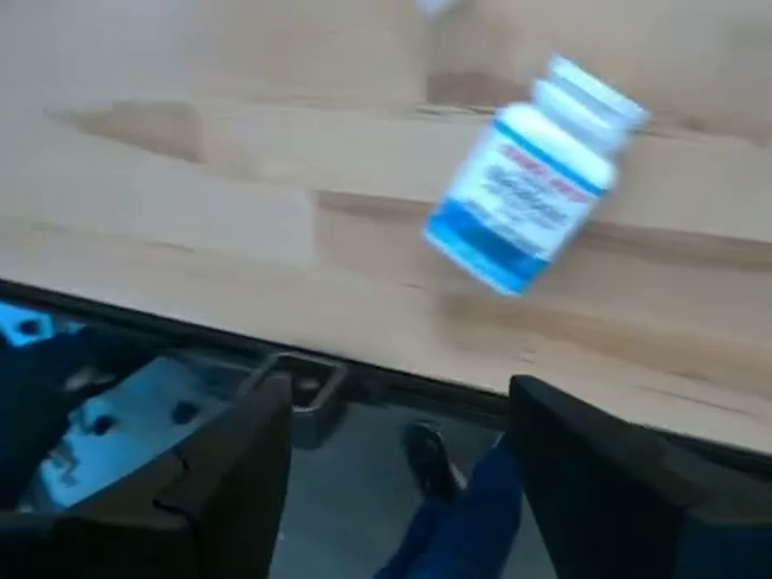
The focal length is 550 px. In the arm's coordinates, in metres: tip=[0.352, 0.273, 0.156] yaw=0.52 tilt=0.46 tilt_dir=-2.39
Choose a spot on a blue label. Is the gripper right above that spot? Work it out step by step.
Blue label: at (532, 178)
Spot straight below the gripper: (523, 227)
Error right in the image ≈ 0.000 m
Error up in the image ≈ 0.018 m
Image right, in the arm's axes = (cos(yaw), sin(yaw)) = (cos(0.52), sin(0.52)) = (0.868, 0.497)
Image up, in the arm's axes = (-sin(yaw), cos(yaw)) = (-0.497, 0.868)
Move = error right × image right + error up × image up = 0.000 × (0.868, 0.497) + 0.018 × (-0.497, 0.868) = (-0.009, 0.016) m
New position = tip + move = (0.352, 0.273) + (-0.009, 0.016) = (0.343, 0.289) m
Distance to move = √((-0.009)² + 0.016²) = 0.018 m
Lined up (within 0.02 m)? 0.018 < 0.02, so yes
